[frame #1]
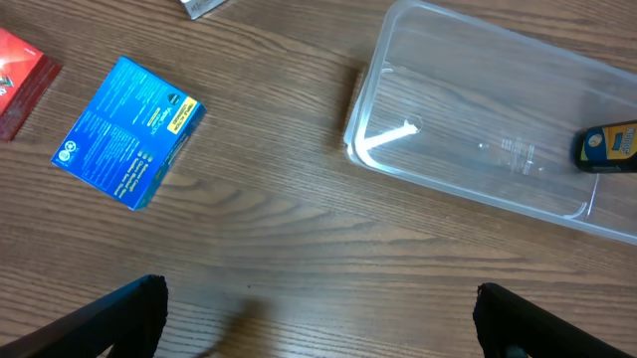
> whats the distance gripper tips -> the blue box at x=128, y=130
Approx. 260 mm.
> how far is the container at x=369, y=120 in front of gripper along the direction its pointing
Approx. 258 mm.
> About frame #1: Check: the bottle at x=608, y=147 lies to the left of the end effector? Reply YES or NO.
NO.
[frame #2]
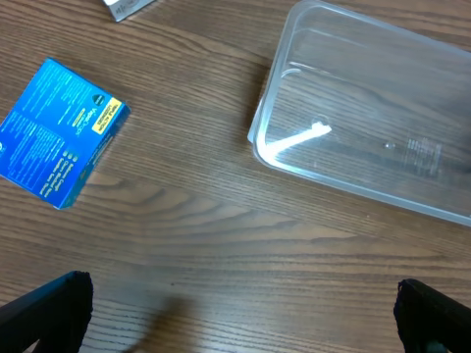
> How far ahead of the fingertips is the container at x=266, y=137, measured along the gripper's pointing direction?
Approx. 246 mm.
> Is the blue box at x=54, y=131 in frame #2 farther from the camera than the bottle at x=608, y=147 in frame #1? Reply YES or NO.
NO.
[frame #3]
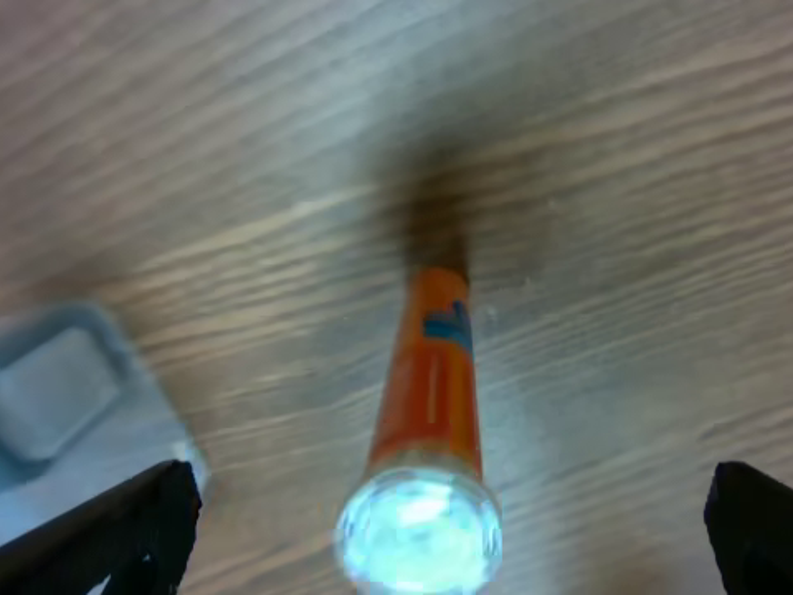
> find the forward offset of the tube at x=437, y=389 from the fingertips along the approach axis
Approx. 47 mm.
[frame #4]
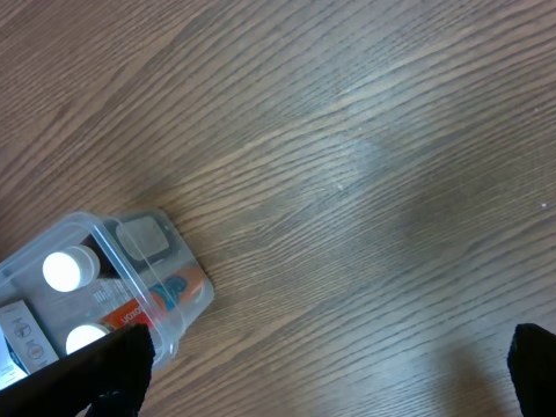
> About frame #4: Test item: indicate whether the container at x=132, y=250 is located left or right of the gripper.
Left.
